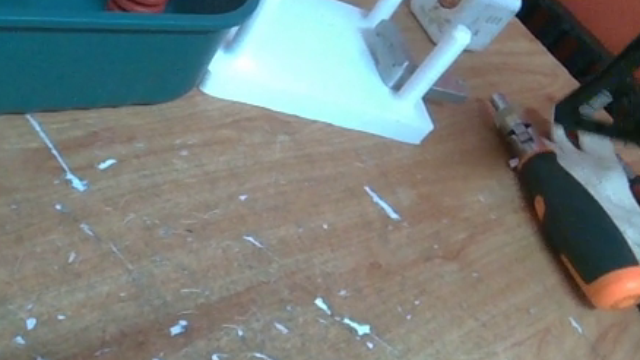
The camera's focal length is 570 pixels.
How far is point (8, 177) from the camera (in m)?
0.24
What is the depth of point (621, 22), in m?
0.61
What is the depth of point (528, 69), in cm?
54.0
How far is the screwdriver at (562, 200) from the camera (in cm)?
36.3
